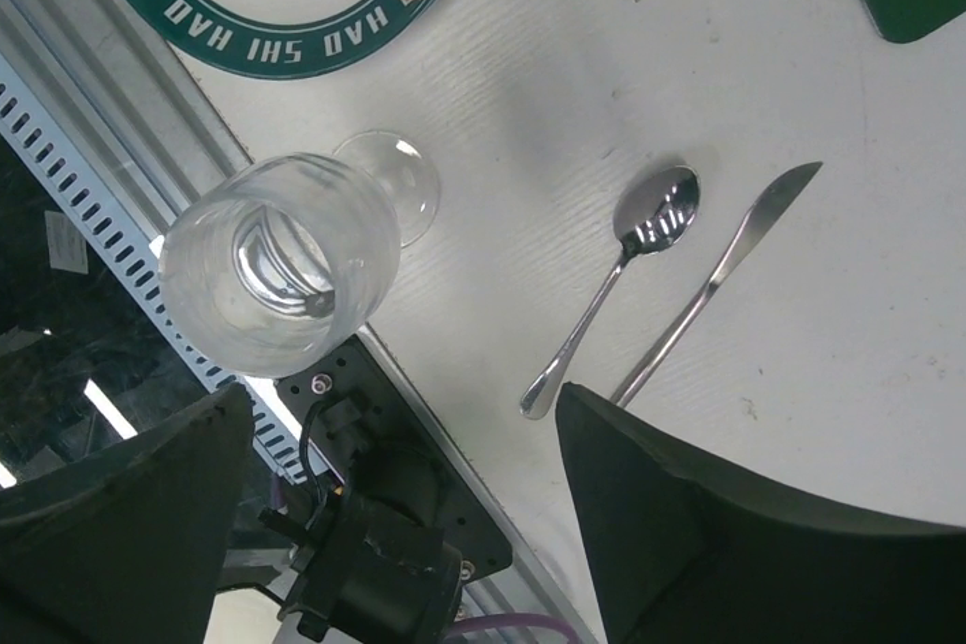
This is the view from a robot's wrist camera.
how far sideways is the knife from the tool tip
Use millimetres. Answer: 199 mm right.
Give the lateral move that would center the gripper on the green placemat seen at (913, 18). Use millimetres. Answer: 234 mm right.
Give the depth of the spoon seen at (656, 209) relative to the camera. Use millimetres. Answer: 295 mm.
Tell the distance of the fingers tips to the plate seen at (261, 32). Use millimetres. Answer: 232 mm.
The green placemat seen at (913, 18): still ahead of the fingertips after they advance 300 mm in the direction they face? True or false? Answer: False.
